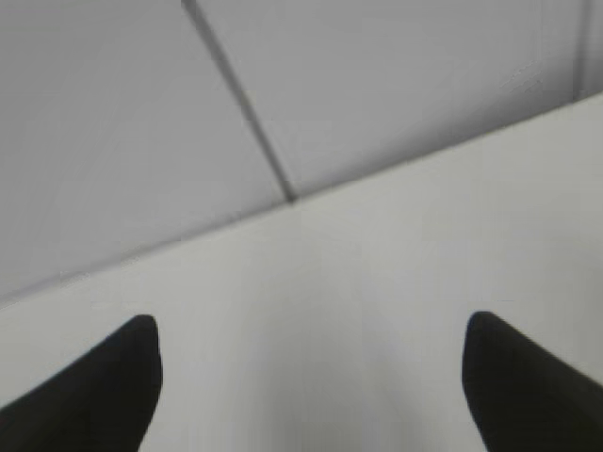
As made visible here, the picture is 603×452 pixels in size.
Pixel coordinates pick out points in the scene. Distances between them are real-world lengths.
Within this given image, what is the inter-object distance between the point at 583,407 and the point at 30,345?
551 millimetres

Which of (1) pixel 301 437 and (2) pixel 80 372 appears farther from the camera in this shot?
(1) pixel 301 437

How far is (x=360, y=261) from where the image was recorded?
44.8 cm

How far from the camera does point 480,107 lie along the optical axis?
0.50m

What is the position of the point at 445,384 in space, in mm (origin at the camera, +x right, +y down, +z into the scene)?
(110, 133, 356)

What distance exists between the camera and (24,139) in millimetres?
395

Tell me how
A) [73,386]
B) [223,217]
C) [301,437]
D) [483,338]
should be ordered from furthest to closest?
[223,217] > [301,437] > [483,338] > [73,386]

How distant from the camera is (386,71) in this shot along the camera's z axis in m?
0.44

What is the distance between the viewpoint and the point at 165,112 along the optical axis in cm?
40.9

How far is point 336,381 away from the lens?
0.38 m

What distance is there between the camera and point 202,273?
0.49 m

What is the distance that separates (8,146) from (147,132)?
11.3 centimetres

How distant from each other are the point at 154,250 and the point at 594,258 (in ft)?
1.45

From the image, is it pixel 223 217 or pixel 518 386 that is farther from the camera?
pixel 223 217

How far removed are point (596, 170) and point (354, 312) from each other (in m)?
0.27

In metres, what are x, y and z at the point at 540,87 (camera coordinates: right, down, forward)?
(0.256, -0.132, 0.501)

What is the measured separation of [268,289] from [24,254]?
0.27 meters

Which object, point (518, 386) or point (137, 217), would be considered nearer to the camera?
point (518, 386)

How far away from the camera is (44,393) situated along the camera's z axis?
7.7cm

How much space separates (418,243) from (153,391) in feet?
1.22

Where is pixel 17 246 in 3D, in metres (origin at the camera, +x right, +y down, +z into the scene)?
(-0.299, 0.038, 0.493)

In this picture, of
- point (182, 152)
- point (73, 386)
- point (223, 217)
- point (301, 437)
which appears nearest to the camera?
point (73, 386)

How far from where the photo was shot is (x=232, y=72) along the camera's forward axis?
0.40 meters
